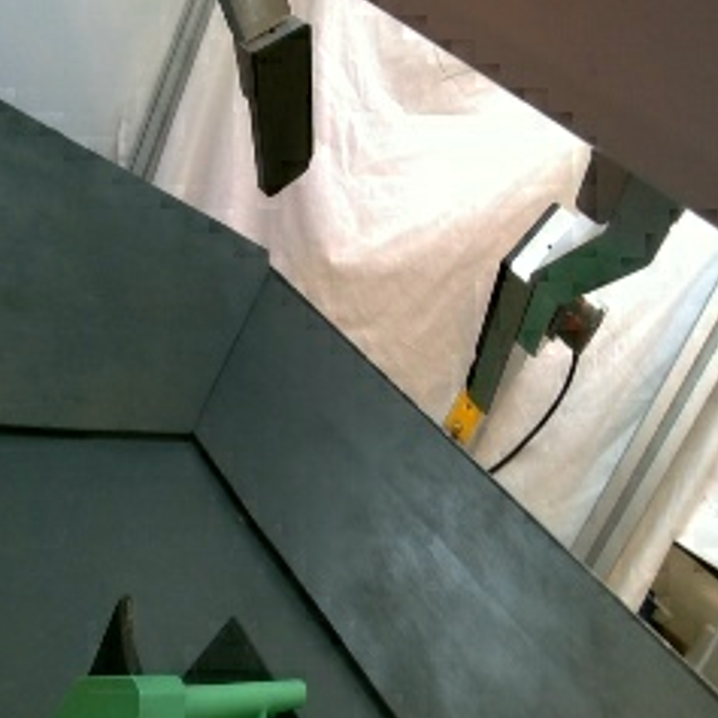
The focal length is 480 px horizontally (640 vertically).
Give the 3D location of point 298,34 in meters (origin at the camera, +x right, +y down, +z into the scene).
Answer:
(-0.017, -0.067, 0.128)

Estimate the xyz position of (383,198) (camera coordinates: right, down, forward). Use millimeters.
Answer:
(35, -176, 693)

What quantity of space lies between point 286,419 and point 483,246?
0.296 meters

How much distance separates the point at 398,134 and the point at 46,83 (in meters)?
0.636

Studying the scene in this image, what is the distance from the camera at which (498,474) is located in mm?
595

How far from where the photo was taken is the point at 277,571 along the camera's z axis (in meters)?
0.448

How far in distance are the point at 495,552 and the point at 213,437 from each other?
305 mm

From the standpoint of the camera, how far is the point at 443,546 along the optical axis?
459 mm

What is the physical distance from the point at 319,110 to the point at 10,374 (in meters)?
0.546

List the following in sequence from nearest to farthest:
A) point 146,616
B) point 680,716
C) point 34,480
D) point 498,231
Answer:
point 146,616 < point 34,480 < point 680,716 < point 498,231

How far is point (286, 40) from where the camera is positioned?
0.126 meters

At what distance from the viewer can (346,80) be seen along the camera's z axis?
2.474 ft

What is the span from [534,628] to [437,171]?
1.470 ft

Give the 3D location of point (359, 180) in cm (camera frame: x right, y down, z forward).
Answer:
(0.0, -20.3, 71.7)

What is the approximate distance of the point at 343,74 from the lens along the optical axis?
0.758 metres

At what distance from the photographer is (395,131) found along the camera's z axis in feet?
2.331

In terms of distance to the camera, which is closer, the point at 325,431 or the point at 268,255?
the point at 325,431

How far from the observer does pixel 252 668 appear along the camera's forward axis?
298 millimetres

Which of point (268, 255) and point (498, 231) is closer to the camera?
point (498, 231)

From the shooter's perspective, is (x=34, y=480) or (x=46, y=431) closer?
(x=34, y=480)

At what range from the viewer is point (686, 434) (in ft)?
1.556

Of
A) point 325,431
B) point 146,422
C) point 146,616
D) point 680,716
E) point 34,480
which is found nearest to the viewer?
point 146,616

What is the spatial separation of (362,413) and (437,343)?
153 millimetres
